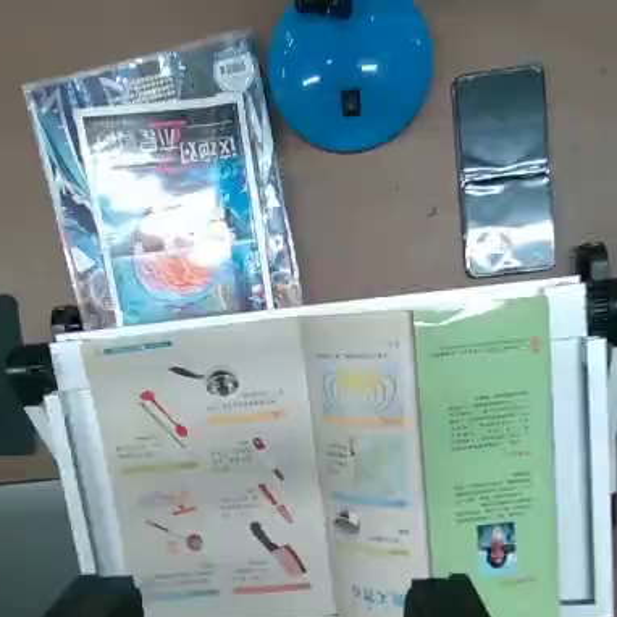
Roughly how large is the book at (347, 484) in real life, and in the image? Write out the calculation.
Actual span ≈ 32.7 cm
Opposite edges: (116, 503), (552, 469)
Span in the image = √((552 − 116)² + (503 − 469)²) = 437 px
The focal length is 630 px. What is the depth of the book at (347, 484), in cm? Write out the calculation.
Distance = focal length × actual span ÷ span in the image = 630 × 32.7 ÷ 437 = 47.1 cm
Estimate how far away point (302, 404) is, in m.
0.46
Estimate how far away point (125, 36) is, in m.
0.54
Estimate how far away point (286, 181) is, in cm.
55.4
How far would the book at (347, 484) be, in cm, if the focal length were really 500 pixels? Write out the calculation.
Distance = focal length × actual span ÷ span in the image = 500 × 32.7 ÷ 437 = 37.4 cm
